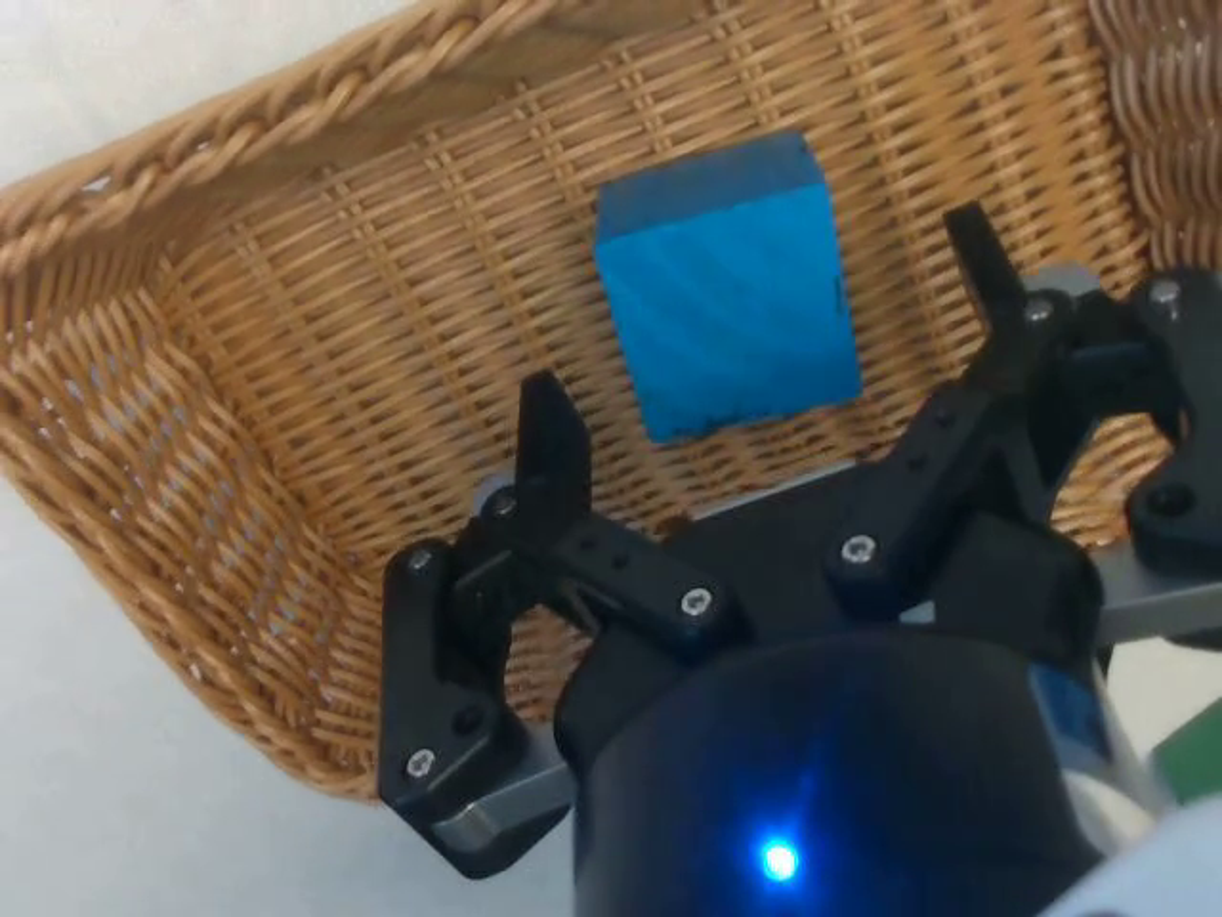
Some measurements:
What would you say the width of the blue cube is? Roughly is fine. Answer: Approx. 0.05 m.
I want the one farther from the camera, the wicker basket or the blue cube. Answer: The wicker basket.
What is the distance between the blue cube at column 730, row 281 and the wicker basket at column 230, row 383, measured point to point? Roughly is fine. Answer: Approx. 0.15 m.
